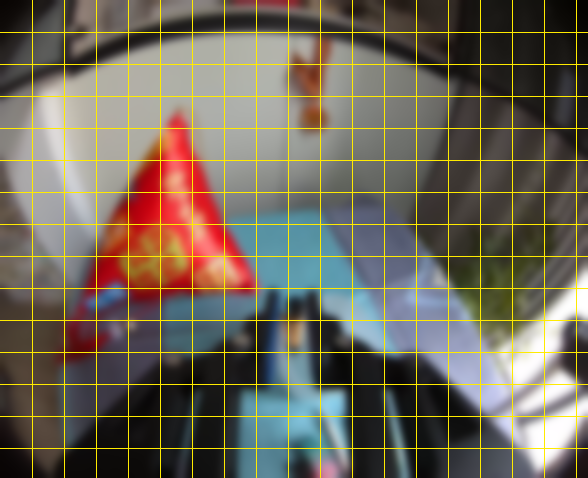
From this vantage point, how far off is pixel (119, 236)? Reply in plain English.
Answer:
The depth is 16 centimeters.
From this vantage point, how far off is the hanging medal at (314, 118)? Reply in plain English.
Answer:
Roughly 45 centimeters.
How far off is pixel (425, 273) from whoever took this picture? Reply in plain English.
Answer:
Looks like 30 centimeters.
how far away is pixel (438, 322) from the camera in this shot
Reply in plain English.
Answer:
I'd say 25 centimeters.
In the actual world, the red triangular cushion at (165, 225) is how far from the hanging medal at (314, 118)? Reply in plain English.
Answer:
Just about 41 centimeters.
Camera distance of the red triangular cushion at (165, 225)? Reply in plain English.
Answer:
Looks like 17 centimeters.
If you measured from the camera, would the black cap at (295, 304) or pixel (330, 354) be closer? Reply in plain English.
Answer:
Pixel (330, 354), it seems.
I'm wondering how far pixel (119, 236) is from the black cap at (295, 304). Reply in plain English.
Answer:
Straight line: 17 centimeters.
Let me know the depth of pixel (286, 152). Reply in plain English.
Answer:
Looks like 51 centimeters.
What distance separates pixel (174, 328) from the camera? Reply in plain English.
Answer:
Maybe 22 centimeters.
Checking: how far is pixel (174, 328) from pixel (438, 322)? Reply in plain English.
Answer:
About 33 centimeters, straight-line.
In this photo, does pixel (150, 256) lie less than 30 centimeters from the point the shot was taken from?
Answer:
Yes
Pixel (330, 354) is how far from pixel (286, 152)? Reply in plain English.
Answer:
Best guess: 50 centimeters.
